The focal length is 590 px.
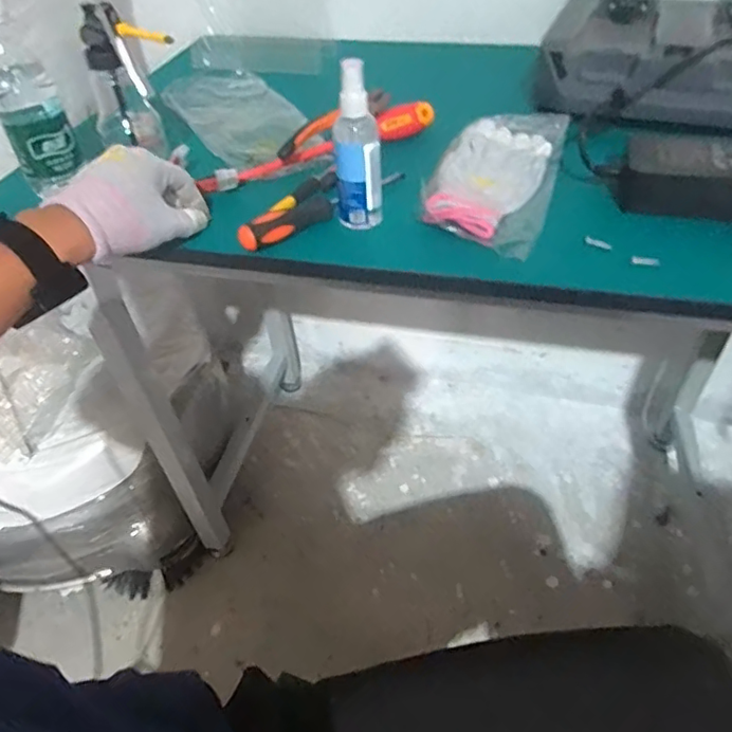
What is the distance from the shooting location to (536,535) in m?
1.108

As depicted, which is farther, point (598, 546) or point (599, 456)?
point (599, 456)

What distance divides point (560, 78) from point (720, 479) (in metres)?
0.899

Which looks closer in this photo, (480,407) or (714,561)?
(714,561)

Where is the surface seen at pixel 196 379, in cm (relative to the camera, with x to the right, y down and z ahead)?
(-30.6, 2.4, 107.2)

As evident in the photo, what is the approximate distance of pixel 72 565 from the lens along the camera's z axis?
0.995 meters

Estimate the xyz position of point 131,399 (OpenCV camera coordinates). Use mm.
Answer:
(-371, 53, 942)

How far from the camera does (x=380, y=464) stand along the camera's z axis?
123.4 cm

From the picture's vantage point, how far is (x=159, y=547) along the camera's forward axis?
1.037 meters

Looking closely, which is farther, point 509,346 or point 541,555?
point 509,346

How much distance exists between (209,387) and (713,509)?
0.963m

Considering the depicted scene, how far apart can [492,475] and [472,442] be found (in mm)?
90

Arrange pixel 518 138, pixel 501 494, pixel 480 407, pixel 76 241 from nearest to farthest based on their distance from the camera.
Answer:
pixel 76 241, pixel 518 138, pixel 501 494, pixel 480 407

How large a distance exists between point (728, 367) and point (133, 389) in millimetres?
1069

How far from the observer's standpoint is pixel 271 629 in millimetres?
1035

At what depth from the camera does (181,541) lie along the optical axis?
41.54 inches

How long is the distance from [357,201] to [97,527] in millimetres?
755

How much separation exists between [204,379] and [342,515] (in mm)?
372

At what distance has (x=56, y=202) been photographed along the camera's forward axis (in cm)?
45.2

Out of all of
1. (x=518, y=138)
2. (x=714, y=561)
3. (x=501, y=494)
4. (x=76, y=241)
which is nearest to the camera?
(x=76, y=241)

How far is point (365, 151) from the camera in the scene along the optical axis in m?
0.515

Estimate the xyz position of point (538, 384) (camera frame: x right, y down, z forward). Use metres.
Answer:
(0.386, 0.041, 1.327)

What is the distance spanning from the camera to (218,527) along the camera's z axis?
1.087 m
